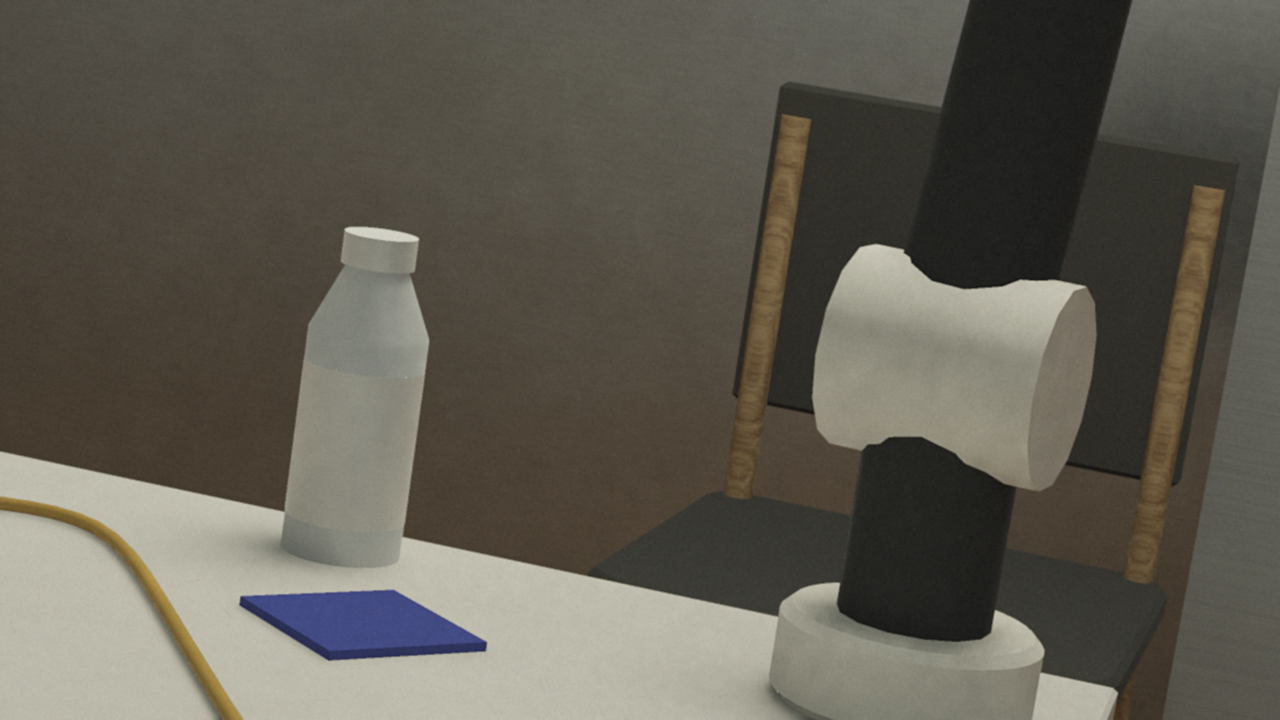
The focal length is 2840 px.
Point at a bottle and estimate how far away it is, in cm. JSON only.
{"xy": [358, 408], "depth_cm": 113.6}
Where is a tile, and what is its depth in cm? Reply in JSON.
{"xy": [362, 624], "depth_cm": 105.7}
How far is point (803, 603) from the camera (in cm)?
105.8
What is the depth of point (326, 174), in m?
3.724
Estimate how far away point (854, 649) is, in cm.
101.9
